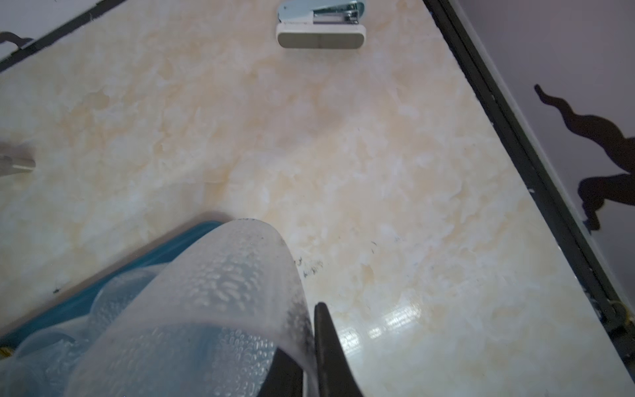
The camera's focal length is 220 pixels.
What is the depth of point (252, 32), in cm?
29.2
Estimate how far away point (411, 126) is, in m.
0.27
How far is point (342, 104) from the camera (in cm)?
27.7
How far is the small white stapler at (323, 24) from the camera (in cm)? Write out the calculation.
Real size: about 9.9 cm
Edge pixels: (276, 24), (361, 24)
Size in the image = 361 - 276 = 85 px
Depth = focal length * real size / size in the image = 220 * 9.9 / 85 = 25.6 cm
